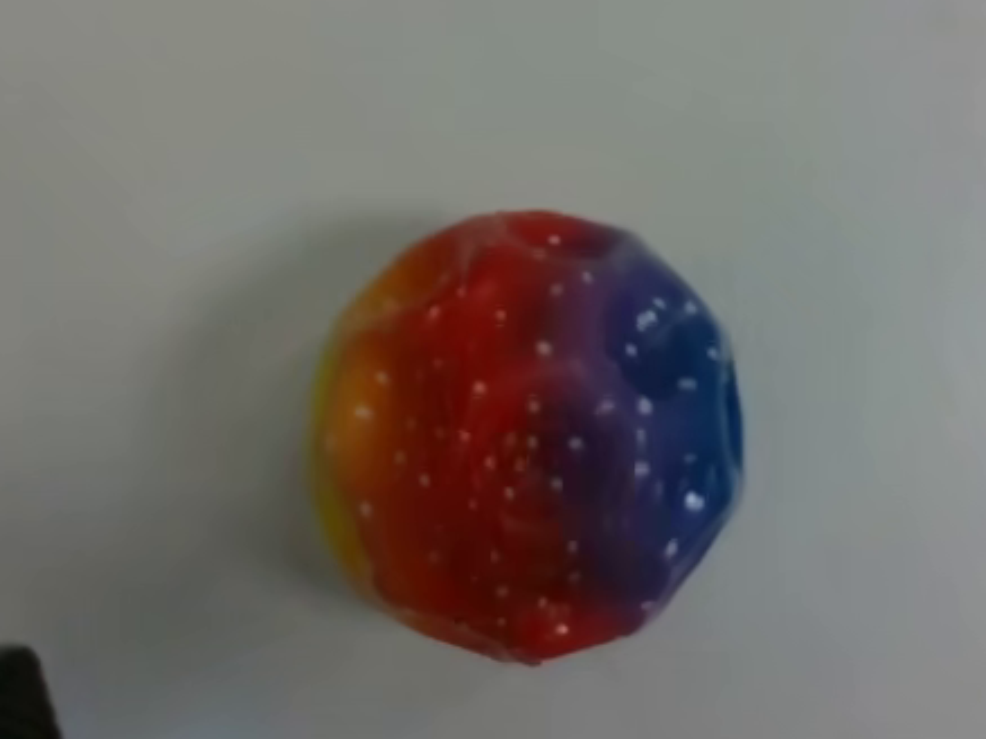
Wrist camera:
The ball has a width of six centimetres.
